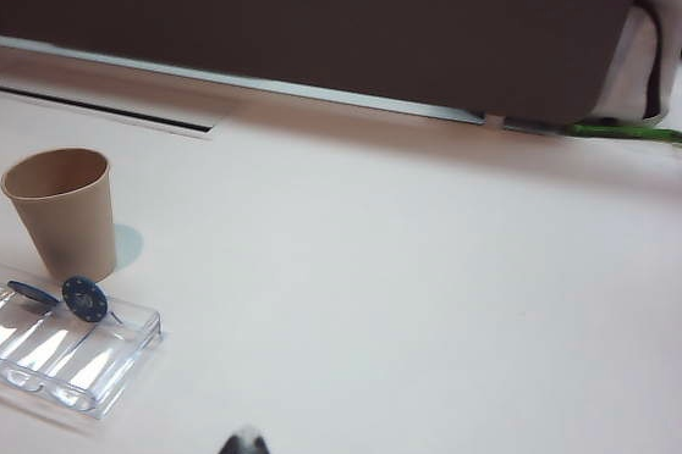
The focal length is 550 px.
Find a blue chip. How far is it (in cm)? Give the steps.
Pixel: (86, 299)
Edge pixels: (66, 280), (102, 316)
Apparent size = sqrt((102 - 66)^2 + (316 - 280)^2) = 51 px
True size ≈ 3.7 cm
Depth = focal length * true size / apparent size = 550 * 3.7 / 51 = 39.9 cm
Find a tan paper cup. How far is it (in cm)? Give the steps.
Pixel: (69, 236)
Edge pixels: (21, 219), (110, 212)
Apparent size = sqrt((110 - 21)^2 + (219 - 212)^2) = 89 px
True size ≈ 6.4 cm
Depth = focal length * true size / apparent size = 550 * 6.4 / 89 = 39.6 cm
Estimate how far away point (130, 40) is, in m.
0.78
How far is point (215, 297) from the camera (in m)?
0.44
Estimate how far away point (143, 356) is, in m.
0.39
